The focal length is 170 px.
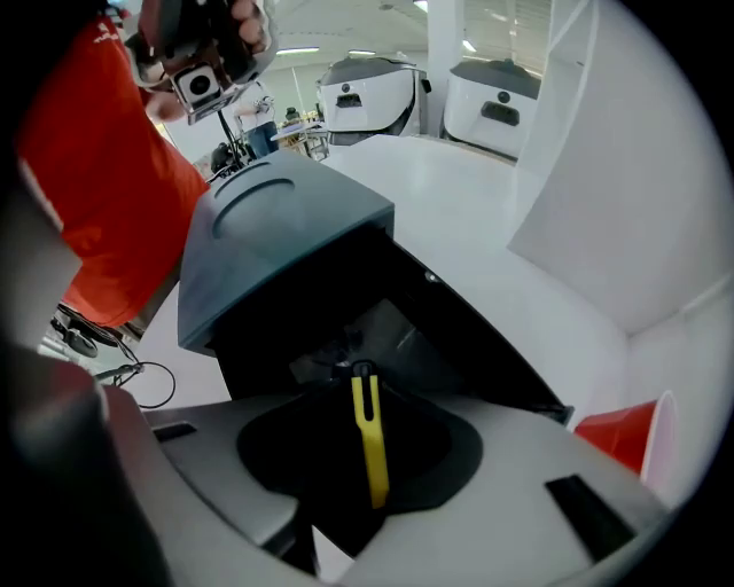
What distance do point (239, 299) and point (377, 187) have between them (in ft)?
0.733

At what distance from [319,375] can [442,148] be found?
437mm

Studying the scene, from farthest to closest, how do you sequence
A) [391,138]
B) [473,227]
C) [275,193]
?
[391,138] > [473,227] > [275,193]

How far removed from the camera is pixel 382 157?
0.273 metres

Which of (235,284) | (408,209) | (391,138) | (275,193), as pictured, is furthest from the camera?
(391,138)

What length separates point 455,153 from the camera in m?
0.266

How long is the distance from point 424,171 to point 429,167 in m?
0.017

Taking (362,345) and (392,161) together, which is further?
(392,161)

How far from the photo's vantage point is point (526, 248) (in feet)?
0.472

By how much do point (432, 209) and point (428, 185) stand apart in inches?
2.32

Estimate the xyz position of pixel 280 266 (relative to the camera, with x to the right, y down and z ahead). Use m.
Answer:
(-0.045, -0.013, 0.081)

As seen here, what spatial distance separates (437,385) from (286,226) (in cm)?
15.0

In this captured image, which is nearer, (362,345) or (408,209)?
(362,345)

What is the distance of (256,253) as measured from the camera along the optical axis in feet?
0.283

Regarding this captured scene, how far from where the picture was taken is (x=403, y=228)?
0.570ft

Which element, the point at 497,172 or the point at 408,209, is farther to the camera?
the point at 497,172

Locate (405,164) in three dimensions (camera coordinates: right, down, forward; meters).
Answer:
(0.061, -0.215, 0.250)

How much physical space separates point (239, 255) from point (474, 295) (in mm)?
170

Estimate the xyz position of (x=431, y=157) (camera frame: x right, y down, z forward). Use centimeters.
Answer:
(11.4, -24.5, 25.8)

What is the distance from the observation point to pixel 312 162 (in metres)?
0.141

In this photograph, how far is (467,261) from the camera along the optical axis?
0.474ft

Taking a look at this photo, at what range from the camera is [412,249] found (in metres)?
0.159

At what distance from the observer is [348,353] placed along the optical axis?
132 millimetres
